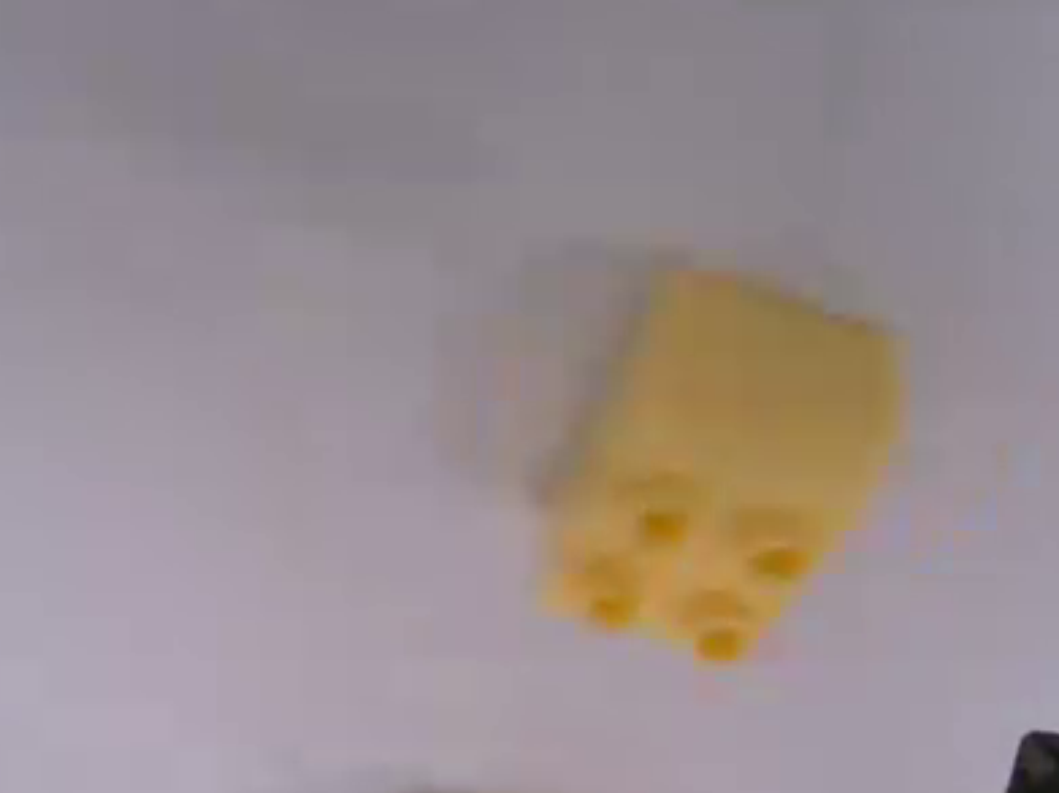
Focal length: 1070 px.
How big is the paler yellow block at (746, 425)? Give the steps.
True size ≈ 4.8 cm
Edges: (647, 633), (805, 303)
Size in pixels = √((805 − 647)² + (633 − 303)²) = 366 px
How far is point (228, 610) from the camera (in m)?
0.179
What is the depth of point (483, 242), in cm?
13.4
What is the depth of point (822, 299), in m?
0.135
